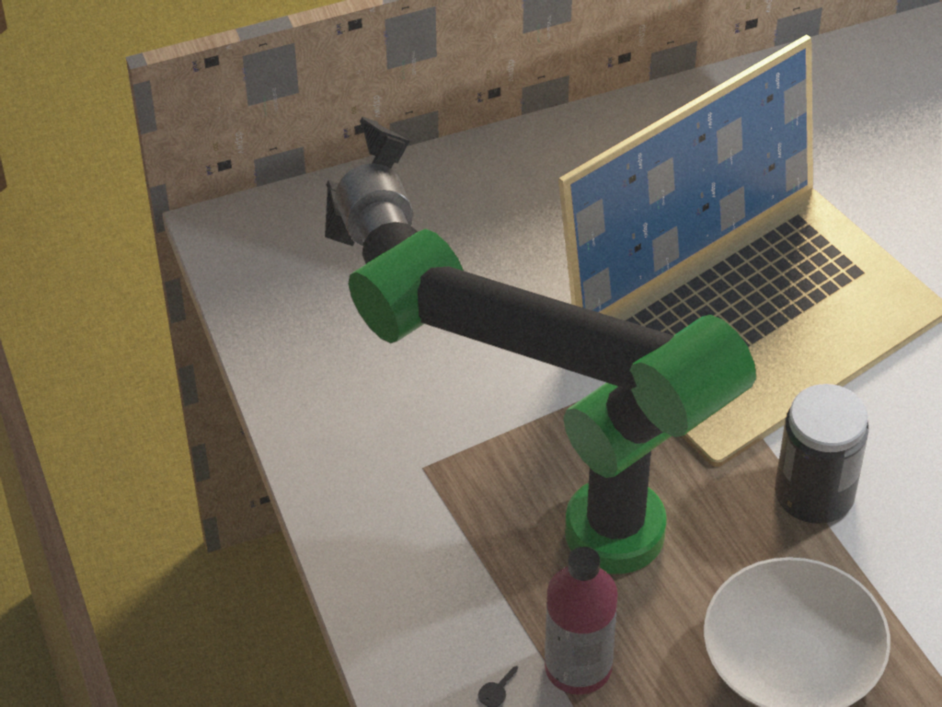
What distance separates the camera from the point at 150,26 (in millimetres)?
4001

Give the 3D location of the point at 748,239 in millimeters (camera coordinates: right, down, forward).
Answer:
(314, -129, 2761)

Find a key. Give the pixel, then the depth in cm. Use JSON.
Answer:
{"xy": [495, 690], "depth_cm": 240.5}

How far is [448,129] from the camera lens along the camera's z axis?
287.7cm

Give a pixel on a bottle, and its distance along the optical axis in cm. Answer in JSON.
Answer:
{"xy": [580, 624], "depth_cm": 230.5}

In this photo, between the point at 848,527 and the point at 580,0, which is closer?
the point at 848,527

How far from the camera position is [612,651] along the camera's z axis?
7.814ft

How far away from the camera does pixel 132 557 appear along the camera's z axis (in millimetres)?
3345

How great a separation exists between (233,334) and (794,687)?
73.9 cm

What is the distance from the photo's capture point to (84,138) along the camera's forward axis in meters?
3.84

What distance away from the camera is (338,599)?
247.7 cm

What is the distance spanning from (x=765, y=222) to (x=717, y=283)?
0.11m

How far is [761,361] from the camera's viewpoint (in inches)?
104.37

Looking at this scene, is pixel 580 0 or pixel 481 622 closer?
pixel 481 622

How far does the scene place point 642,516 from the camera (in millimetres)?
2472

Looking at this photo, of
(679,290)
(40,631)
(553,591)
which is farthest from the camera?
(40,631)

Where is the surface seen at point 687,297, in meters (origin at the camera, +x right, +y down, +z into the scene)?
(0.241, -0.062, 2.708)

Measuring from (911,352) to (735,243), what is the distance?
0.776 feet

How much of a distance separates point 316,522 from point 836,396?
1.810ft
